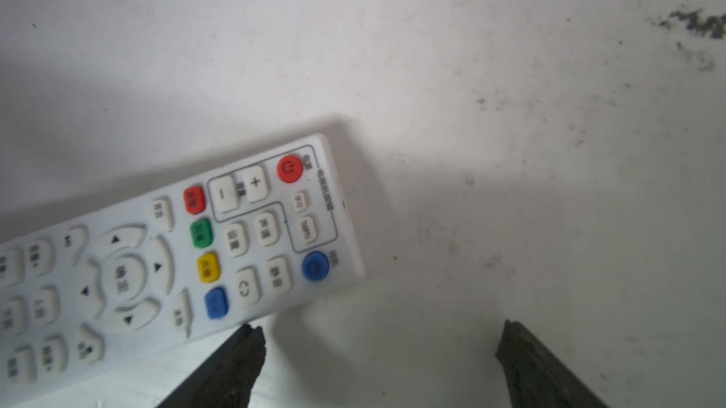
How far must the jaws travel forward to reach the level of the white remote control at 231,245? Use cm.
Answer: 1.2 cm.
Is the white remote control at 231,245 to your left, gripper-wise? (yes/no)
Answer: Yes.
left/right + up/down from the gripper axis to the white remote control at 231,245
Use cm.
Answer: Left 4.8 cm / up 2.6 cm.
